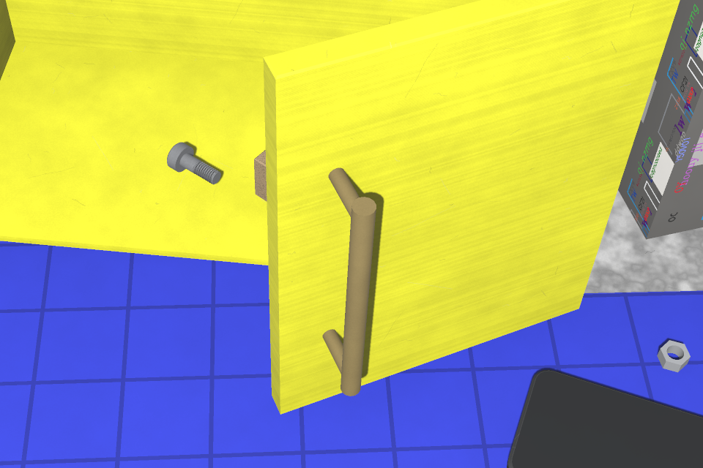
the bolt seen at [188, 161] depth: 78.6 cm
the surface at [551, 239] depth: 66.4 cm
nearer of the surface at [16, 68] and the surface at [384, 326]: The surface at [384, 326]
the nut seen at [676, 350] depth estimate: 72.6 cm
